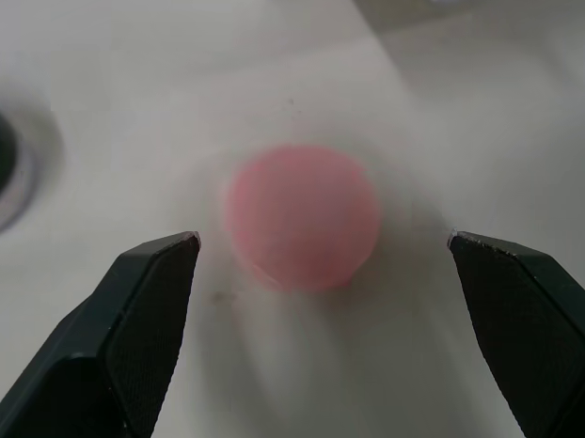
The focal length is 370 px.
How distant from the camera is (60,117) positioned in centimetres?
14.9

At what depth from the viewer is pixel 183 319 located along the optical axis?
88 mm

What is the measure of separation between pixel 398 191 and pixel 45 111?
147 mm

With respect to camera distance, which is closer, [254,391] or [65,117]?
[254,391]

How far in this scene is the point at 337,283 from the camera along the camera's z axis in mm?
129

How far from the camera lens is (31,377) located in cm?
5.2

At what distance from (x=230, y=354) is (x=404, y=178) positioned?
0.095 m

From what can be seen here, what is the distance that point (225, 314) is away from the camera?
125 mm

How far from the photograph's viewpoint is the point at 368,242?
133mm

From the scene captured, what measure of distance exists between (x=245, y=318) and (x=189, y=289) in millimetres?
38

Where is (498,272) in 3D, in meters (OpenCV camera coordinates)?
(0.044, 0.011, 0.079)

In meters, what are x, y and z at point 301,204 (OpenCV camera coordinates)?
(0.003, -0.005, 0.132)

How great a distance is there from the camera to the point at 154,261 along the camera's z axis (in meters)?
0.072

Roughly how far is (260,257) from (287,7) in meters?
0.132

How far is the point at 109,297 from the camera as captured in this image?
6.3 centimetres

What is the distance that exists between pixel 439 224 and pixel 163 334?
0.358ft

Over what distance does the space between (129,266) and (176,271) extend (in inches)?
0.53

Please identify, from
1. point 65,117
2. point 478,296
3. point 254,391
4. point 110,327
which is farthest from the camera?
point 65,117

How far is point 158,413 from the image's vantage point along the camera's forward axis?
0.071m

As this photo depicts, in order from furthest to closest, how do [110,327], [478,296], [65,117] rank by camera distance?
[65,117] → [478,296] → [110,327]

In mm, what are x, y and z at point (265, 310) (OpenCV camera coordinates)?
(-9, 31, 127)

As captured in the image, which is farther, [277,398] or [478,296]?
[277,398]

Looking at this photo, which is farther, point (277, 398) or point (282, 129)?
point (282, 129)
